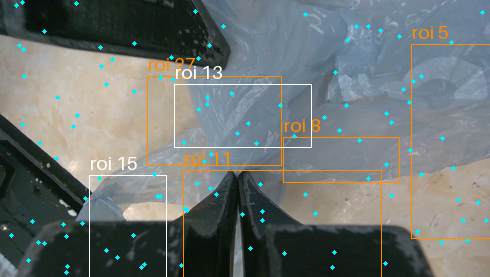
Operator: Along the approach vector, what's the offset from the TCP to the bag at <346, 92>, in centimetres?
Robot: 6.1 cm from the fingertips.
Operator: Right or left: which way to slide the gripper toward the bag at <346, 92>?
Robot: The bag at <346, 92>? right.
